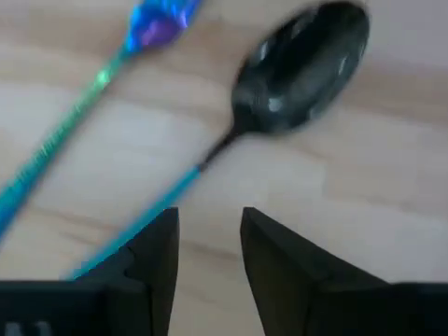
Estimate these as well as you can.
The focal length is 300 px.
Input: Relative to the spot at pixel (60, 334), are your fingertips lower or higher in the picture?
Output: higher
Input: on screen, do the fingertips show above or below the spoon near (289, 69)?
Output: below
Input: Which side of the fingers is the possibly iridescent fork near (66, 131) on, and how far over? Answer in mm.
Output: left: 71 mm
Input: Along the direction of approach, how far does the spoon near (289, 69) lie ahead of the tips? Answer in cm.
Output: about 4.2 cm
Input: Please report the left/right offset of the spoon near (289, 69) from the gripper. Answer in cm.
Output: right: 3.6 cm
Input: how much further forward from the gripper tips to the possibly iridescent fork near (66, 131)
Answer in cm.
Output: about 5.9 cm
